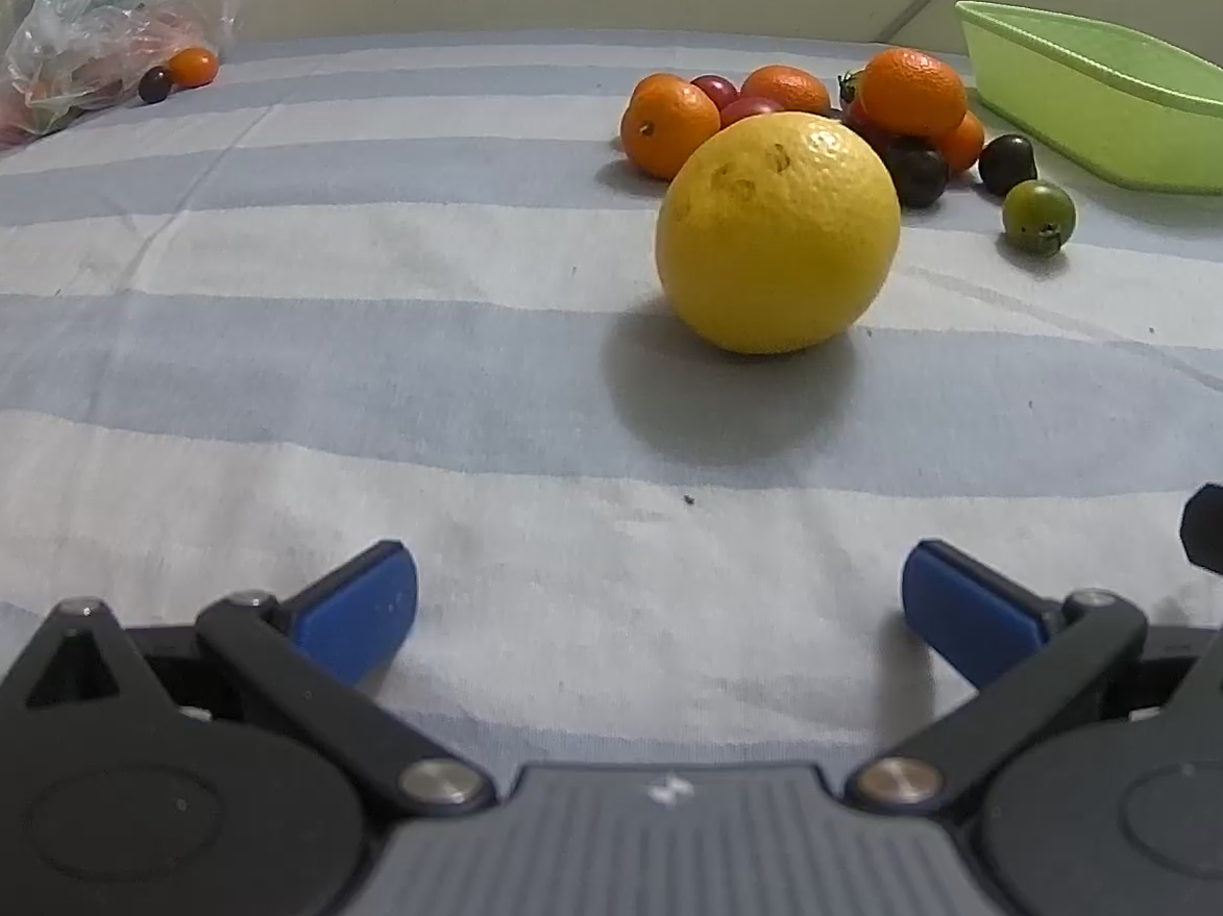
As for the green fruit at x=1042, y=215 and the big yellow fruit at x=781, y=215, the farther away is the green fruit.
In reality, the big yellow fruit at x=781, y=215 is 6 cm wide.
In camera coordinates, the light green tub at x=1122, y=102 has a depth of 28 cm.
